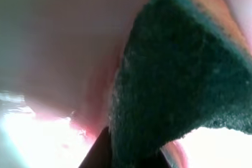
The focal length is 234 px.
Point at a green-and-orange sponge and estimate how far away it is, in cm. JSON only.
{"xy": [188, 82], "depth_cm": 7.9}
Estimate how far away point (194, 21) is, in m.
0.079
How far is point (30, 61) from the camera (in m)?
0.085
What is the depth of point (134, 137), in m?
0.073
